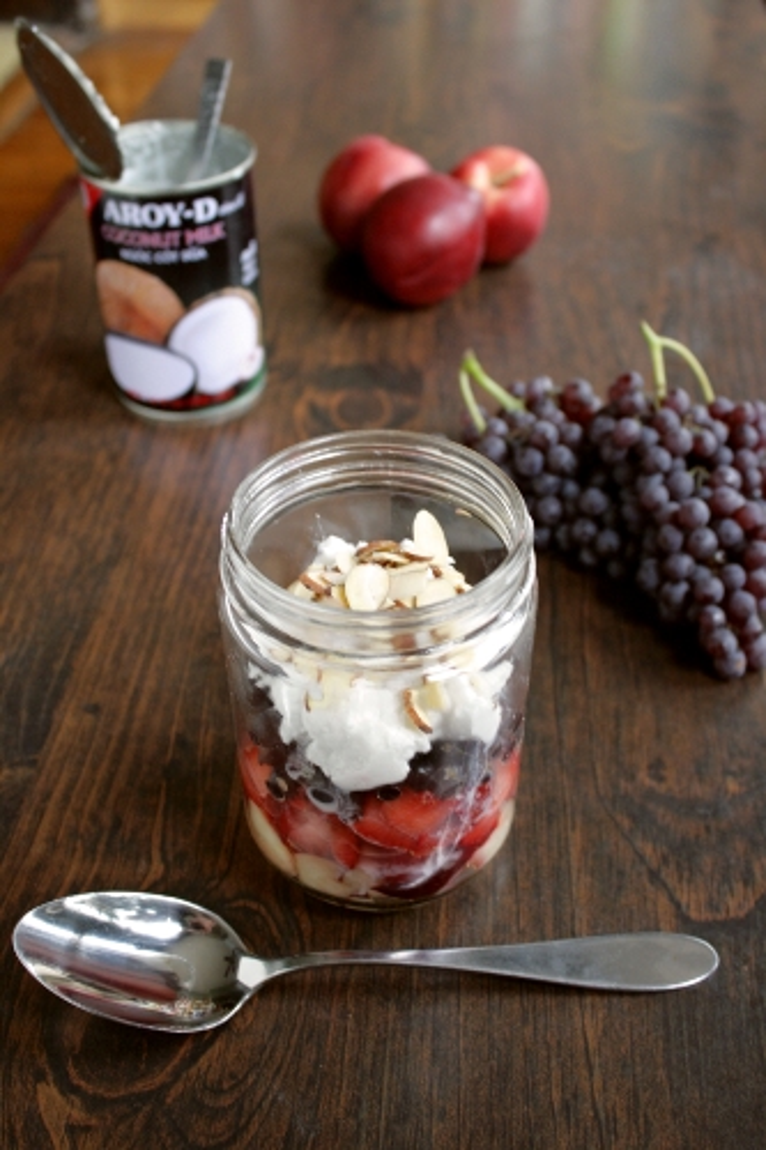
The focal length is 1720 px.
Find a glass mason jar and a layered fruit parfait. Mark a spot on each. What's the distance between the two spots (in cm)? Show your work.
Glass mason jar: pixel (378, 670), depth ≈ 43.0 cm
Layered fruit parfait: pixel (380, 734), depth ≈ 42.6 cm
Offset across the image ≈ 1.6 cm
Depth offset = 43.0 − 42.6 = 0.4 cm
Total distance = √(offset across the image² + depth offset²) = √(1.6² + 0.4²) = 1.6 cm
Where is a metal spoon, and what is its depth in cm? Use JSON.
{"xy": [221, 976], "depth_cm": 44.1}
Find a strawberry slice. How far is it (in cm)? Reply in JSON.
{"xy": [406, 822], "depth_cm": 43.9}
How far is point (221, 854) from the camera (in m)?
0.48
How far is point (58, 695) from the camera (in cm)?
52.8
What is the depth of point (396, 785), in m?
0.43
